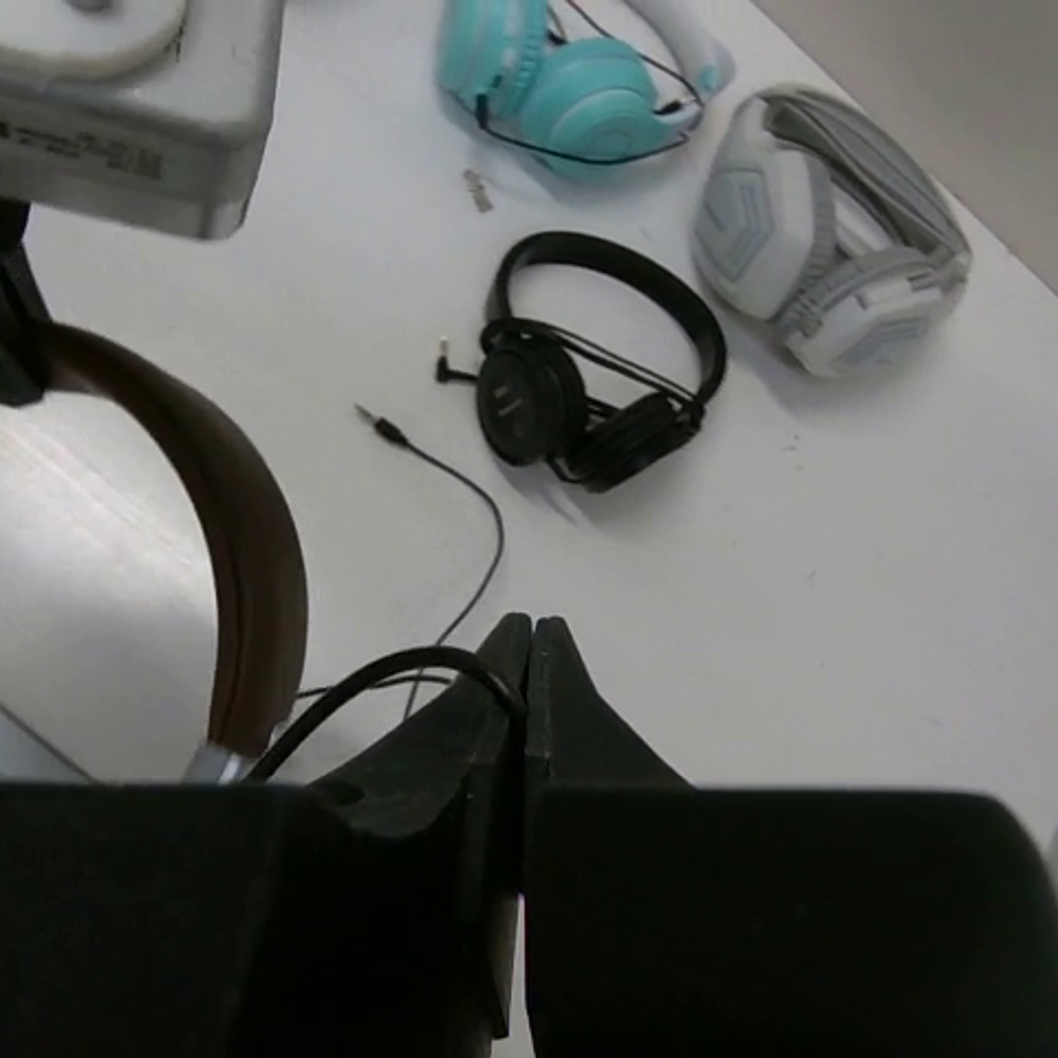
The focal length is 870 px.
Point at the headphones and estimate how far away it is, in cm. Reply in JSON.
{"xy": [827, 236], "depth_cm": 50.6}
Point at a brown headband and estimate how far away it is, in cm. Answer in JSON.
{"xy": [241, 505], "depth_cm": 20.6}
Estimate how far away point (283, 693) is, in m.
0.212
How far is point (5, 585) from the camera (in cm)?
39.9
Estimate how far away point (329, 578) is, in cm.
44.8
